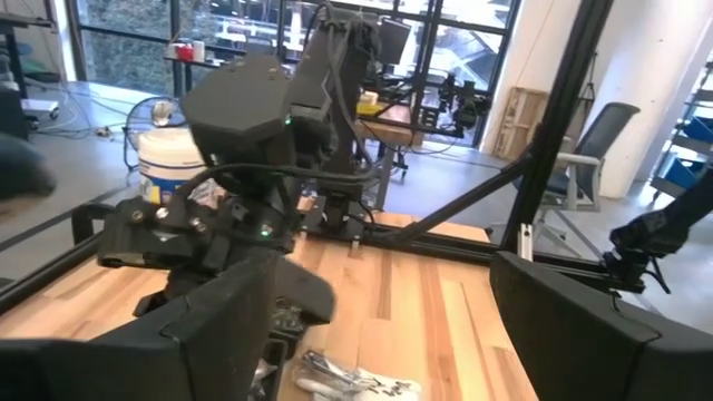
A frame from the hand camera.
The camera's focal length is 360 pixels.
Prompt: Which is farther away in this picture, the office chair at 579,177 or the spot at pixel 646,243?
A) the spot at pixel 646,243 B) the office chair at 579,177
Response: B)

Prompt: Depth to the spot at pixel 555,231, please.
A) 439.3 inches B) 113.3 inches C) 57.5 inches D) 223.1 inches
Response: B)

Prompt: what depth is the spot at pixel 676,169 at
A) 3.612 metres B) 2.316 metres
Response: A)

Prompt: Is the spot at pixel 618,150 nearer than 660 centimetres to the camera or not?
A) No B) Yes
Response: B)

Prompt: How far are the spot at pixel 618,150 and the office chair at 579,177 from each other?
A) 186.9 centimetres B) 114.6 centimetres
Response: A)

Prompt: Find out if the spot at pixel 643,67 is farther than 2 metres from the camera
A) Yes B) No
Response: A)

